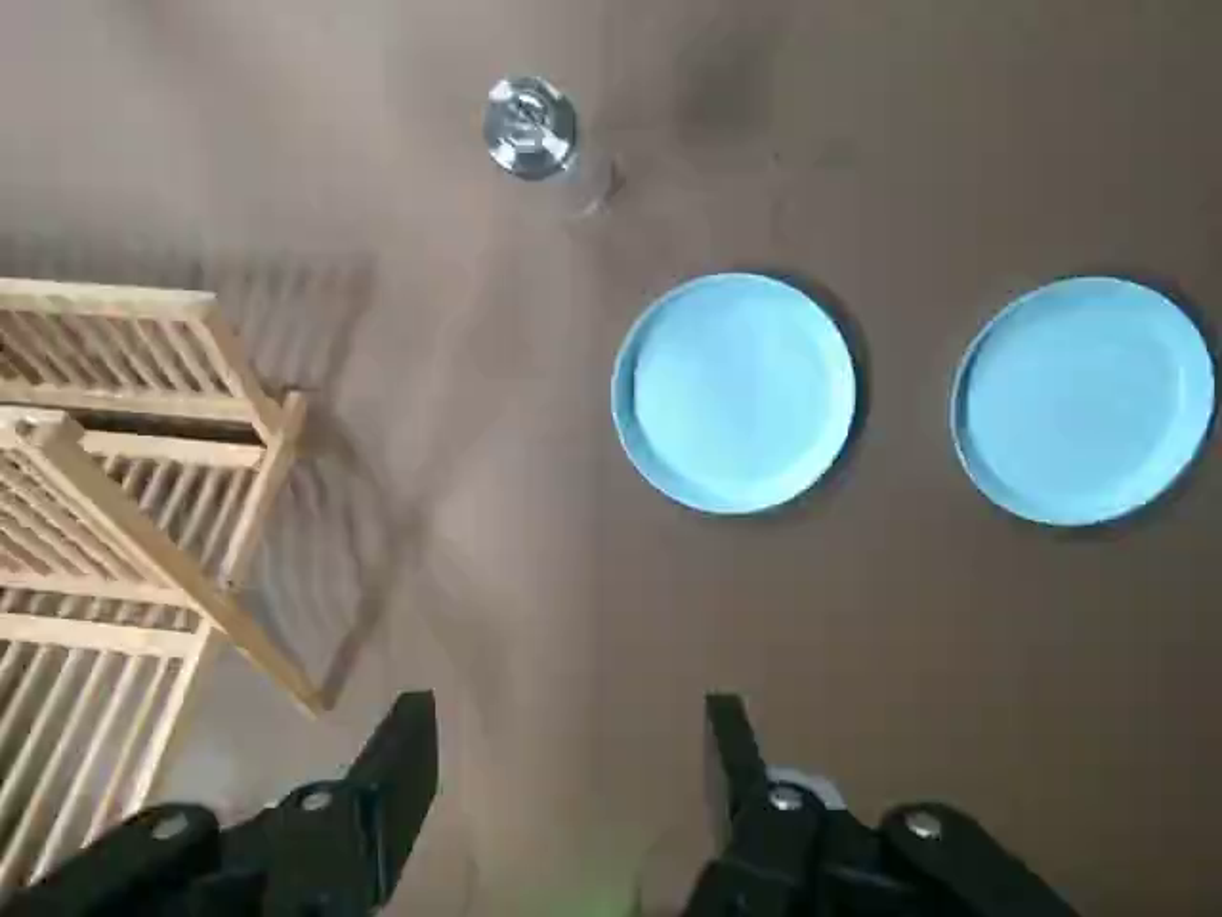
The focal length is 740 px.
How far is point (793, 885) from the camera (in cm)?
8.0
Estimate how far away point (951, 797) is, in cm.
63.2
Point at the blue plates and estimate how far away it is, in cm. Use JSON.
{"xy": [736, 390], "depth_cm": 58.7}
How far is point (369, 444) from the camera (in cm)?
63.0
